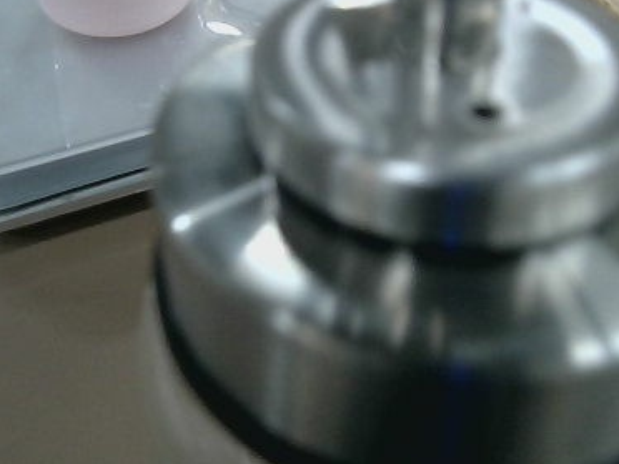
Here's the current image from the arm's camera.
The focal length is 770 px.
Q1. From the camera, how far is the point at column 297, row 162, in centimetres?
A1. 15.3 centimetres

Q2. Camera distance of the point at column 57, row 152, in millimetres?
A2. 240 millimetres

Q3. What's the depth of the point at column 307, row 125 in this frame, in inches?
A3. 5.9 inches

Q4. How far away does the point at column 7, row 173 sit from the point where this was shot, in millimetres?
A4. 234 millimetres

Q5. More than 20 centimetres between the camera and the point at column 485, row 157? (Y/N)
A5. N

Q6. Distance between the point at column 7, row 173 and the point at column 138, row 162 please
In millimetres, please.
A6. 40 millimetres

